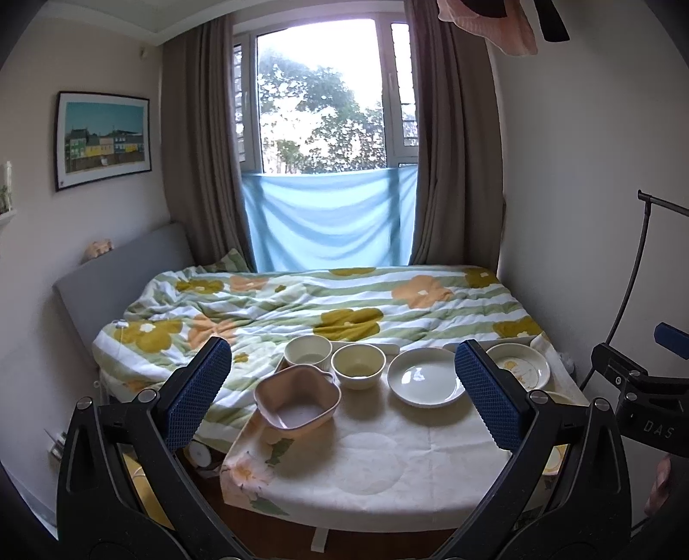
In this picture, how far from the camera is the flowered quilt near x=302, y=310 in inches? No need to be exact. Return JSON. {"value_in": 46}
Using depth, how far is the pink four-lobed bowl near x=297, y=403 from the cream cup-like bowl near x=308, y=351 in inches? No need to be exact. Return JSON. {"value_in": 6}
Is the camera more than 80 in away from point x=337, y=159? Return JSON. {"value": false}
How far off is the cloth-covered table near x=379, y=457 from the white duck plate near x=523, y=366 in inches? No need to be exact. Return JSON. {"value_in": 15}
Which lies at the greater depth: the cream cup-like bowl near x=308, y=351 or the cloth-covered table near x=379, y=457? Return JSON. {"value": "cream cup-like bowl"}
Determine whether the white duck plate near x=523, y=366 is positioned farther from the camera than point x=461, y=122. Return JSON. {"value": false}
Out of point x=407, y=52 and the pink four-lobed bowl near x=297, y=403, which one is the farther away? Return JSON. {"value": "point x=407, y=52"}
